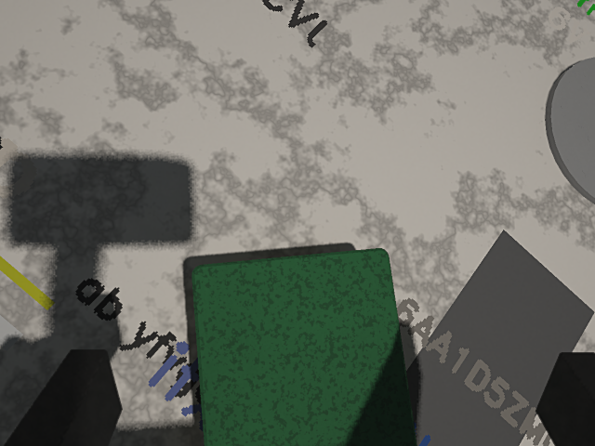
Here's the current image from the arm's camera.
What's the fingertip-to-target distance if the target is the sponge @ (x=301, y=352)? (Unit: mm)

Approximately 48mm.

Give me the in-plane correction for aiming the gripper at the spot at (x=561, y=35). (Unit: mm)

136mm right, 52mm up.

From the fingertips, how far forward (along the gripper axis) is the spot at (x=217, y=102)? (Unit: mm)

Approximately 121mm.

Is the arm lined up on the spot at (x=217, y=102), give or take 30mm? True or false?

False.

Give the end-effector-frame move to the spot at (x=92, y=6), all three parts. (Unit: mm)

93mm left, 69mm up, 138mm forward.

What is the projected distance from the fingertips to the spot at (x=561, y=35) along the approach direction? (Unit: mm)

Approximately 186mm.

